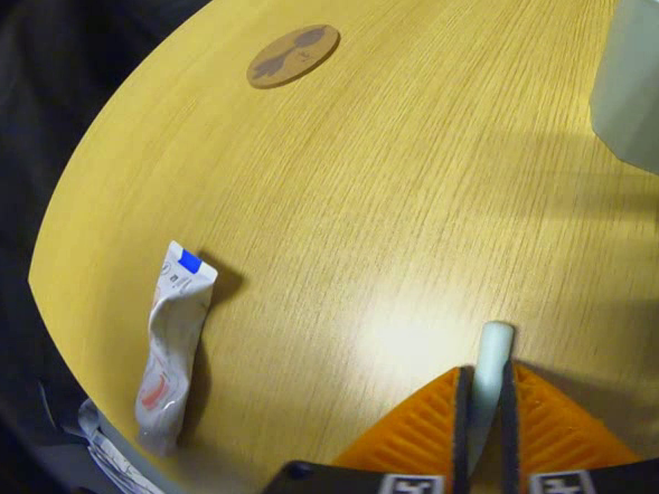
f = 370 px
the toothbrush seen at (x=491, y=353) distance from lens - 12.7 centimeters
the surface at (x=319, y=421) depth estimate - 16.2 centimeters
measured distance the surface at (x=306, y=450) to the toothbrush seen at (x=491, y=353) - 11.4 centimeters
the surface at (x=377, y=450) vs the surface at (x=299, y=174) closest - the surface at (x=377, y=450)
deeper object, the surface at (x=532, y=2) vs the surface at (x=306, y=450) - the surface at (x=532, y=2)
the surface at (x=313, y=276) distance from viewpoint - 18.6 centimeters
